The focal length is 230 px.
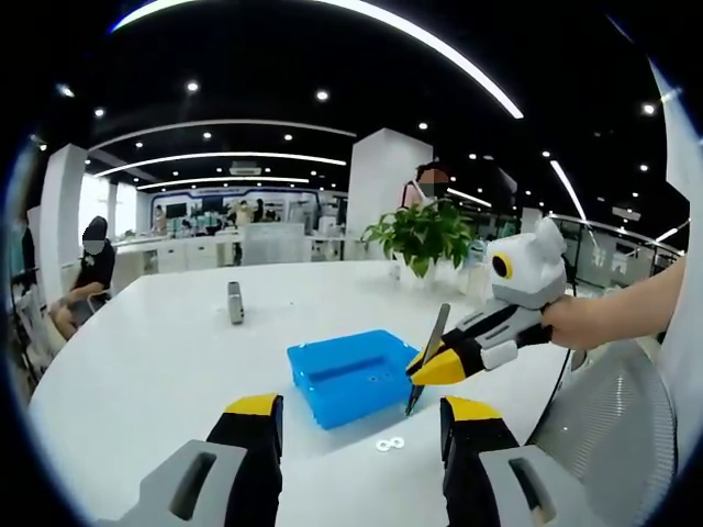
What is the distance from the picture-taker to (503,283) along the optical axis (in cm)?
19.9

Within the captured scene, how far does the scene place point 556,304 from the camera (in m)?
0.159

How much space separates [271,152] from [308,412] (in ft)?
16.833

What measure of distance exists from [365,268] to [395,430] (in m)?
0.934

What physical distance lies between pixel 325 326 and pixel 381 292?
1.020 feet

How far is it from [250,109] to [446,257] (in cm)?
349.2

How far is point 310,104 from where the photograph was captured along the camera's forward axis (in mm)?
2458

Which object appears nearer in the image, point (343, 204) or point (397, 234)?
point (397, 234)

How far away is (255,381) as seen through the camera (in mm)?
292

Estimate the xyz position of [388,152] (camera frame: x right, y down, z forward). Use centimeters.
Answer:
(33.9, -188.0, 286.5)

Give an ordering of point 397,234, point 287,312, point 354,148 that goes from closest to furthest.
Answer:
point 287,312 → point 397,234 → point 354,148

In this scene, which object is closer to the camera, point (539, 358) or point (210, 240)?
point (539, 358)

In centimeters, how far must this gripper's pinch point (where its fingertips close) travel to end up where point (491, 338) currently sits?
12.2

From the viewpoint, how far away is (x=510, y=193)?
178.2cm

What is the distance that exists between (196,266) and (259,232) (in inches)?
46.15

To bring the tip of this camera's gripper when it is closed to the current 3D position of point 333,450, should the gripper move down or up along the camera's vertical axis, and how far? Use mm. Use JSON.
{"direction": "down", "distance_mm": 118}

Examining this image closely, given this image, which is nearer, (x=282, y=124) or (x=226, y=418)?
(x=226, y=418)

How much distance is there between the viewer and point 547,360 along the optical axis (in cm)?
36.6

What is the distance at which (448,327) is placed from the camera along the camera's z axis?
52.8cm

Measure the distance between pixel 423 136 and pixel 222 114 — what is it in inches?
125.49

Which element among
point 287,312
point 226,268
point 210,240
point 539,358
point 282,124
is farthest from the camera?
point 282,124

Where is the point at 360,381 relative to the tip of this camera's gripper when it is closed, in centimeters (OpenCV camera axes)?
(-0.8, 8.3, 20.5)

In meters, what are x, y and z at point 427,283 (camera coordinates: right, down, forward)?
(0.235, -0.006, 0.835)

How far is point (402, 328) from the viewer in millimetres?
514

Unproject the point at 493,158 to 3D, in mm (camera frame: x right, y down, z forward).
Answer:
(2358, -2314, 3279)

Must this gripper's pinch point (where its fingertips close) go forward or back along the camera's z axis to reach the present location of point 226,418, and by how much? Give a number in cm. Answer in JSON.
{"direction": "back", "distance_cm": 4.4}

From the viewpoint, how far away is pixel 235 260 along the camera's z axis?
302.4 cm
